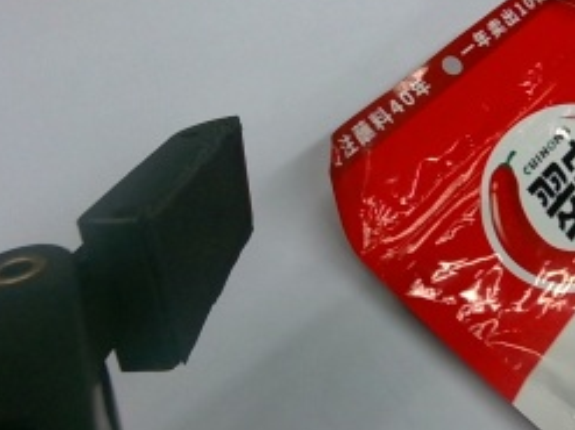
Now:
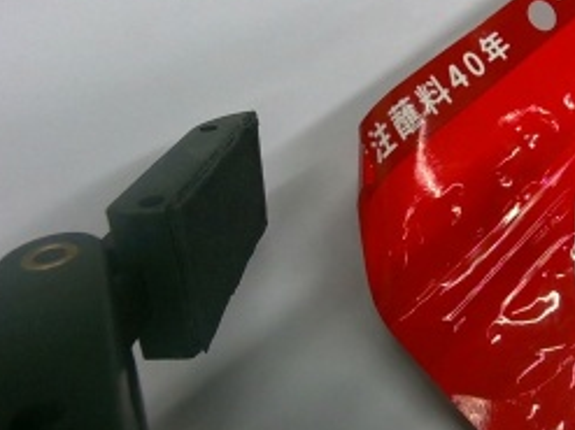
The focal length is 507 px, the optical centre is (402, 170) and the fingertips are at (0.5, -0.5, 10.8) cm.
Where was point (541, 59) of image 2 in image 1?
[453, 93]
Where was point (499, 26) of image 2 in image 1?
[422, 74]
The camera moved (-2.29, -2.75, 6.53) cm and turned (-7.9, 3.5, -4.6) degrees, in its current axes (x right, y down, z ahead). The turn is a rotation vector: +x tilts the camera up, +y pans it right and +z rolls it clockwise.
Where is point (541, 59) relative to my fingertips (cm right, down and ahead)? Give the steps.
In image 1: (453, 93)
Lens distortion: small
With the camera's turn undone = (453, 93) rotated by (7.9, -3.5, 4.6) degrees = (432, 23)
Disparity in x = 432 - 541 = -109 px
Pixels from centre = 432 - 402 = 30 px
Depth = (focal length * move right - pixels from centre * move ahead) / disparity = (507 * (-2.29) - 30 * 6.53) / (-109) = (-1161.03 - 195.9) / (-109) = -1356.93 / (-109) = 12.4 cm
Right of the camera = (x - centre x) * depth / focal length = (541 - 402) * 12.4 / 507 = 3.4 cm
Down from the camera = (y - centre y) * depth / focal length = (59 - 170) * 12.4 / 507 = -2.7 cm
Offset = (right, down, depth) - fingertips = (3.4, -2.7, 12.4) - (0.5, -0.5, 10.8) = (2.9, -2.2, 1.6) cm
Would the fingertips close on that exact spot? no
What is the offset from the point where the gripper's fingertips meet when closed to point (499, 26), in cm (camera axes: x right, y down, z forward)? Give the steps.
In image 1: (422, 74)
Lens distortion: small
With the camera's turn undone = (422, 74) rotated by (7.9, -3.5, 4.6) degrees = (402, 0)
Disparity in x = 402 - 499 = -97 px
Pixels from centre = 402 - 402 = 0 px
Depth = (focal length * move right - pixels from centre * move ahead) / disparity = (507 * (-2.29) - 0 * 6.53) / (-97) = (-1161.03 - 0) / (-97) = -1161.03 / (-97) = 12.0 cm
Right of the camera = (x - centre x) * depth / focal length = (499 - 402) * 12.0 / 507 = 2.3 cm
Down from the camera = (y - centre y) * depth / focal length = (26 - 170) * 12.0 / 507 = -3.4 cm
Offset = (right, down, depth) - fingertips = (2.3, -3.4, 12.0) - (0.5, -0.5, 10.8) = (1.8, -2.9, 1.2) cm
Would the fingertips close on that exact spot? no
